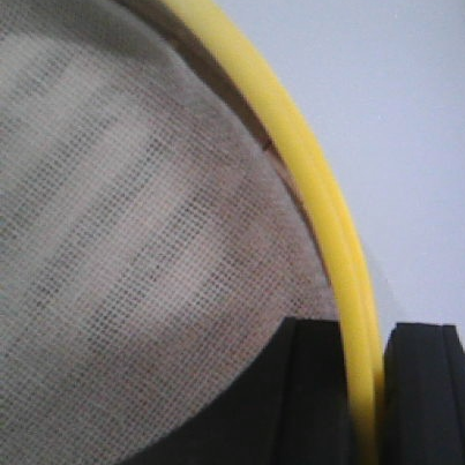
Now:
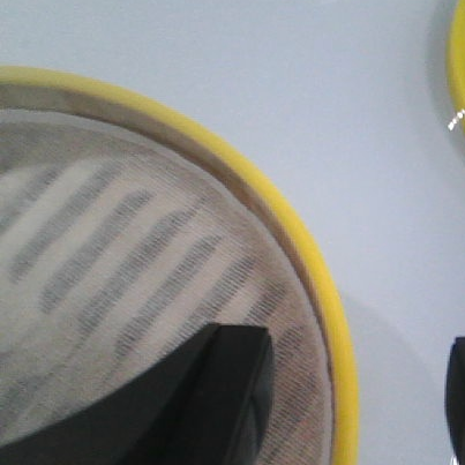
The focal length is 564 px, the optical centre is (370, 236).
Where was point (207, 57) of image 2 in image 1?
out of view
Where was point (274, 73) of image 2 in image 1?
out of view
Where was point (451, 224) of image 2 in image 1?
out of view
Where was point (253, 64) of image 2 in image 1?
out of view
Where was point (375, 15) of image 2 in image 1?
out of view
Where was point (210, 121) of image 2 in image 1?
[227, 1]
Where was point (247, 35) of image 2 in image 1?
out of view
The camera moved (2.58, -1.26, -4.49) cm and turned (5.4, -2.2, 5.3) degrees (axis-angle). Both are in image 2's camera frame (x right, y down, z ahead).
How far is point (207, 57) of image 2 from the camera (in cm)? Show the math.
Same point in image 1: out of view, so can't triangulate
Depth: about 33.2 cm
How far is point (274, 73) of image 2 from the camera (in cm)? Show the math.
Same point in image 1: out of view, so can't triangulate
Depth: about 33.6 cm
